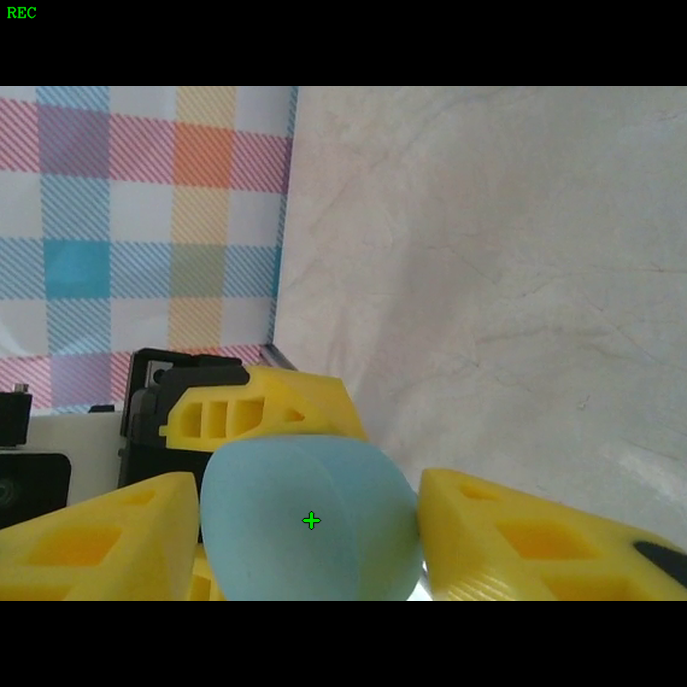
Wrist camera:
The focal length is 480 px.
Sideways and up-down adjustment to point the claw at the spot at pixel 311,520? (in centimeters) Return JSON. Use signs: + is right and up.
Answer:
{"right_cm": 0.1, "up_cm": 0.0}
